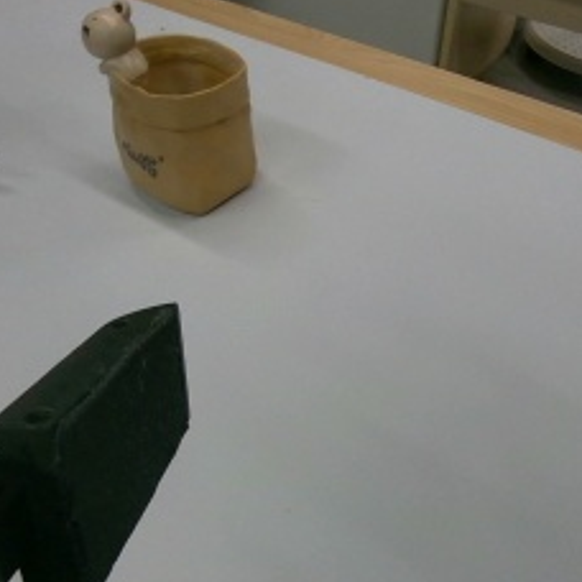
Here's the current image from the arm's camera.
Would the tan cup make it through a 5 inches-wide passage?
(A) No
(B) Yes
(B)
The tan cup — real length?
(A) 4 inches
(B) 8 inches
(A)
